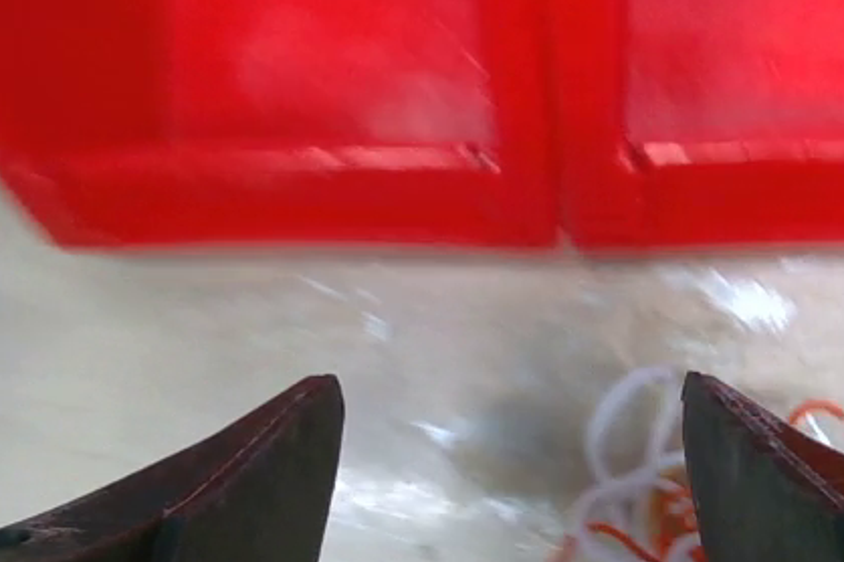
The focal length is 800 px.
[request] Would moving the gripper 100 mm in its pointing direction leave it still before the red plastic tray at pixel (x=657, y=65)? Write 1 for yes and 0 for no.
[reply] 0
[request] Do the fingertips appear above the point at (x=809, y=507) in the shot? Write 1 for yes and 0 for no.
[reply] 1.
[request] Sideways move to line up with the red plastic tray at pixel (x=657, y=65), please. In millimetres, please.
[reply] 35 mm right.
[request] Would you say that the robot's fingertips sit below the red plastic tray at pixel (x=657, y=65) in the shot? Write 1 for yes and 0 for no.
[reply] 1.
